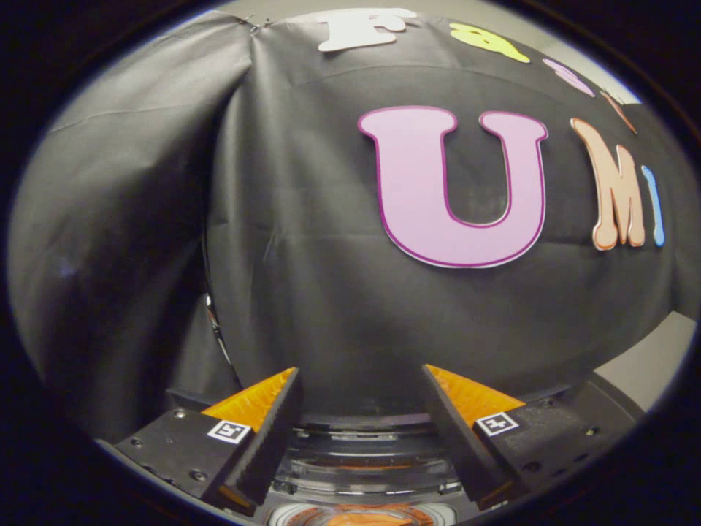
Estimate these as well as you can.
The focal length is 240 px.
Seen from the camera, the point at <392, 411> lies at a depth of 38 centimetres.
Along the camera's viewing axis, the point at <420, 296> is 36 centimetres out.
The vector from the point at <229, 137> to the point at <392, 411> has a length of 65 centimetres.
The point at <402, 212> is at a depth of 35 centimetres.
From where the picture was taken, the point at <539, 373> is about 33 centimetres away.
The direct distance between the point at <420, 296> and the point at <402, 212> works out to 15 centimetres.
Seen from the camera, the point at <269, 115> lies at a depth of 34 centimetres.
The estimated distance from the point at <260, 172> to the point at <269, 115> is 13 centimetres.
